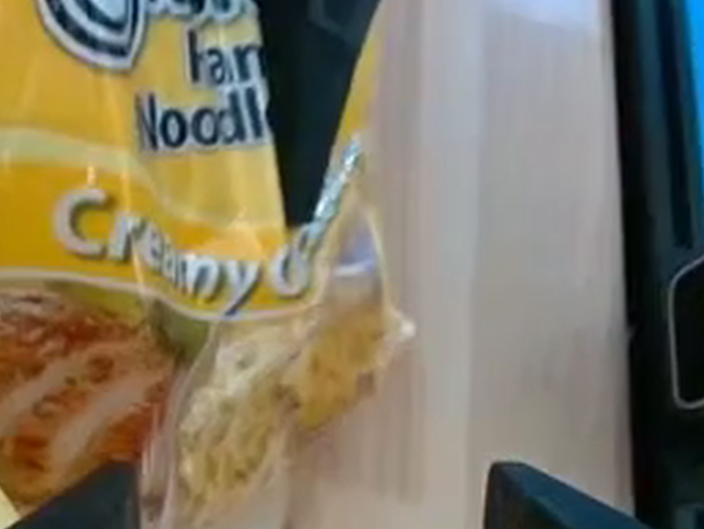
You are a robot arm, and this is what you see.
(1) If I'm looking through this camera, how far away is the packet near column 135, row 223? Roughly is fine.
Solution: 13 cm
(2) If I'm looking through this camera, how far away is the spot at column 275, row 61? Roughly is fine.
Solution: 15 cm
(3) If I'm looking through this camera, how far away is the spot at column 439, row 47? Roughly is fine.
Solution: 31 cm
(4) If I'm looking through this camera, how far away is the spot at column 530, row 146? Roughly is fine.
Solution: 30 cm
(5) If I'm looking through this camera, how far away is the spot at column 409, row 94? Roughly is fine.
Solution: 30 cm
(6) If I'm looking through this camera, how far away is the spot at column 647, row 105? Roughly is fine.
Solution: 32 cm
